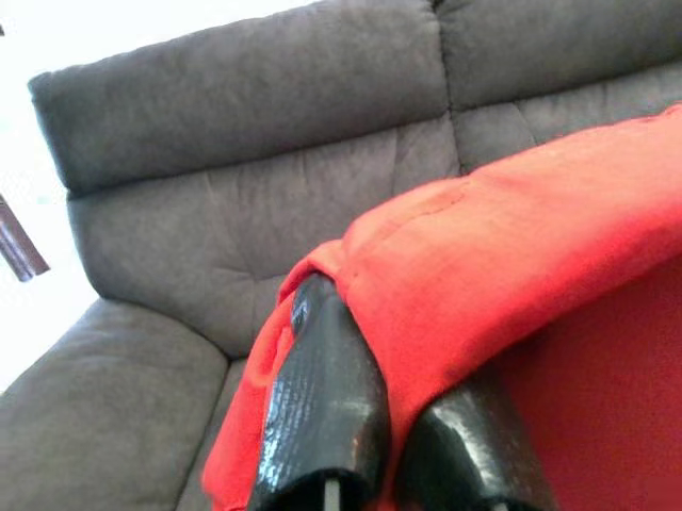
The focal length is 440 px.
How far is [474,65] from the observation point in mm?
662

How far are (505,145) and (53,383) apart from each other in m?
0.727

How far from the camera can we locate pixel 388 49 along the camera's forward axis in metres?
0.639

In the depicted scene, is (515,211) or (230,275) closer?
(515,211)

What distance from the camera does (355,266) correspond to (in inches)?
2.85

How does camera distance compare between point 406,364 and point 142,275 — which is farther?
point 142,275

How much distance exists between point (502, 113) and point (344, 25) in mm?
282

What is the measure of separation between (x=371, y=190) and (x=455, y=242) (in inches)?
25.03

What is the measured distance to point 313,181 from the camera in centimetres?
68.7

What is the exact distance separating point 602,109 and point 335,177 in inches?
17.09

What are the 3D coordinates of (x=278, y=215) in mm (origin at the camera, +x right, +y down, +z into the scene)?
(-101, -61, 685)

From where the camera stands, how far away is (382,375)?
58 millimetres

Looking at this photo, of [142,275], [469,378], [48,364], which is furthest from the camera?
[142,275]

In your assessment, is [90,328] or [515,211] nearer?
[515,211]

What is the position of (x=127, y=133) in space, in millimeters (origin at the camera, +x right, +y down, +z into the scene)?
(-328, -184, 655)

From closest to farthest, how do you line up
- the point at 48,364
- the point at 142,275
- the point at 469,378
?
the point at 469,378, the point at 48,364, the point at 142,275

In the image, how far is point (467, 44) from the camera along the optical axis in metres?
0.652

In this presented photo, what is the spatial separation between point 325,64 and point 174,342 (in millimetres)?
479

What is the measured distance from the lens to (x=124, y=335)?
2.109 feet

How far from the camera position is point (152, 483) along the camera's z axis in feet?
1.546

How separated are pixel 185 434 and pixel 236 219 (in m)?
0.318

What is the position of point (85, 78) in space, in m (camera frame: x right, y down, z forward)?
(-0.387, -0.266, 0.647)

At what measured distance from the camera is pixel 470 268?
0.194ft
